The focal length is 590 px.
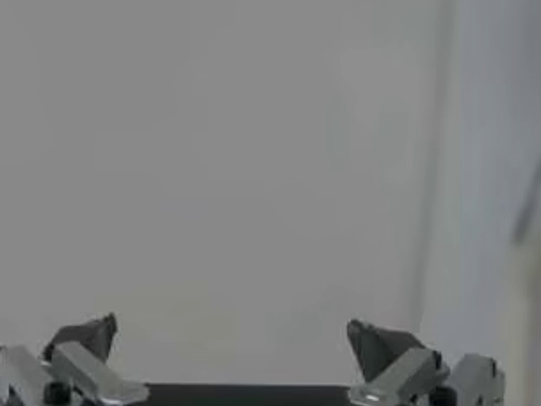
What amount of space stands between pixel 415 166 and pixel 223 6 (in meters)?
0.245

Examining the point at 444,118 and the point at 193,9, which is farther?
the point at 193,9

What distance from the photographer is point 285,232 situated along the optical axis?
611 mm

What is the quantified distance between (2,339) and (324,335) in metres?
0.348

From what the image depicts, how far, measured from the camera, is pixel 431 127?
0.539m

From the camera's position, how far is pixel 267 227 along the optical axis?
60.9cm

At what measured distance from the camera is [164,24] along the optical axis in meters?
0.583

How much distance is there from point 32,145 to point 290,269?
0.299 meters

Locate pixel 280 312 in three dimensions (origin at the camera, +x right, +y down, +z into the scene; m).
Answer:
(0.008, 0.114, 0.620)

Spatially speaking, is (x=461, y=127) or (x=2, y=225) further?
(x=2, y=225)

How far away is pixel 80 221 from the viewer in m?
0.603

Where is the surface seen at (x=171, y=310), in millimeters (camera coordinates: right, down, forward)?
(-106, 114, 616)

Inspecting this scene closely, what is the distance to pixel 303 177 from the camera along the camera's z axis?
60.5 cm

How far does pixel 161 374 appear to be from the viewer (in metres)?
0.624

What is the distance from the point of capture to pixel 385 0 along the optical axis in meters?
0.588

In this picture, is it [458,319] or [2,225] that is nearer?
[458,319]

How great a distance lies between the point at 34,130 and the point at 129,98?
10.6cm

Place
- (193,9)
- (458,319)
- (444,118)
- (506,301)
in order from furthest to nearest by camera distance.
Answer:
1. (193,9)
2. (444,118)
3. (458,319)
4. (506,301)

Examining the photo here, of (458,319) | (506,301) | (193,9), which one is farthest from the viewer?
(193,9)

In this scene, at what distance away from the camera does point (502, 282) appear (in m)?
0.404

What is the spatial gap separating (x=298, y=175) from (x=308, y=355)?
0.620ft

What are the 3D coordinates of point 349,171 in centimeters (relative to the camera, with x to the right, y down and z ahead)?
(7.8, -3.2, 60.6)

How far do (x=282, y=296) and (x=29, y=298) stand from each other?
0.271 m
